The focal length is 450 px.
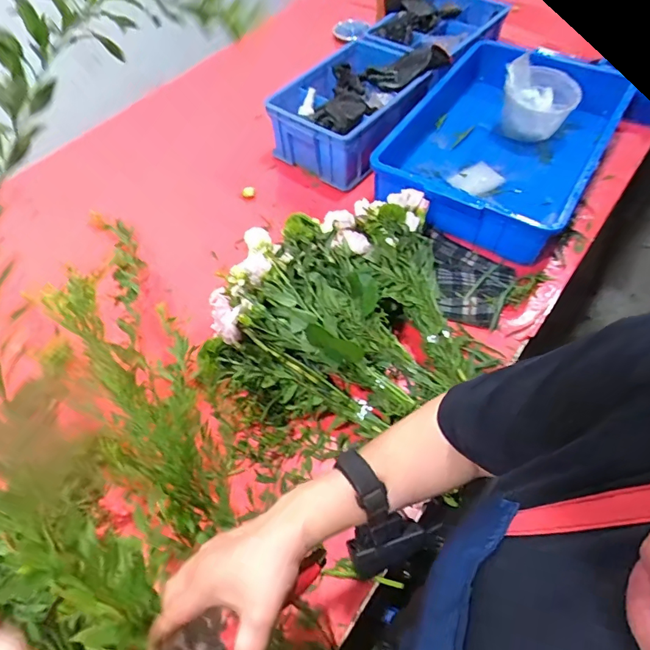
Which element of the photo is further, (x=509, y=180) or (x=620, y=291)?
(x=620, y=291)

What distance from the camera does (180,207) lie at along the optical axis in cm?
116.8

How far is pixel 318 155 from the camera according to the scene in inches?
42.18

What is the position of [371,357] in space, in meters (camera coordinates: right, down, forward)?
(0.073, 0.050, 0.702)

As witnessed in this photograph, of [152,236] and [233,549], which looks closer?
[233,549]

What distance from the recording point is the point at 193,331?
924mm

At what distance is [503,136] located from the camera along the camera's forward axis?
45.25 inches

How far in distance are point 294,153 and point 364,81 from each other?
27.3 cm

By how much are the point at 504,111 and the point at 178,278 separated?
0.92 metres

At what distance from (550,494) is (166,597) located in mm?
323

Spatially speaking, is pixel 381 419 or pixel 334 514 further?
pixel 381 419

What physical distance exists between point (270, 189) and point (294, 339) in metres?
0.59

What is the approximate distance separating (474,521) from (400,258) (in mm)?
581

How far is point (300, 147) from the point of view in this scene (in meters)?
1.13

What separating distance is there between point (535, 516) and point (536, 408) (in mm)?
76

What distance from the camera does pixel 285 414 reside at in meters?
0.74

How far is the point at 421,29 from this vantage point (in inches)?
56.77

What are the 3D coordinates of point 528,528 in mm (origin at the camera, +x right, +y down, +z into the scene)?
(122, 122, 266)

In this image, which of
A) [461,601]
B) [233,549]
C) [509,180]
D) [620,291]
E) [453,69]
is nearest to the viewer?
[461,601]

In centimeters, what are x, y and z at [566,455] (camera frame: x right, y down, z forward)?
(14.7, 7.9, 27.2)

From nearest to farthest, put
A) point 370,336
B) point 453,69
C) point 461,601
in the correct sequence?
point 461,601 < point 370,336 < point 453,69

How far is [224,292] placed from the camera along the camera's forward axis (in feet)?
2.46

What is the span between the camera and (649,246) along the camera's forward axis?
7.701 feet
